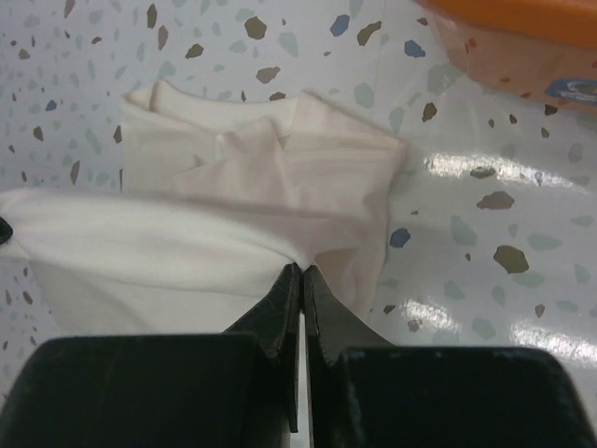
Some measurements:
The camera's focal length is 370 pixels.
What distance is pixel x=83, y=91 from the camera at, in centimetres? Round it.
37 cm
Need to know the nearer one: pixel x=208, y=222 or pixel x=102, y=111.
pixel x=208, y=222
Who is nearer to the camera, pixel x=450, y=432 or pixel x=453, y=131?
pixel x=450, y=432
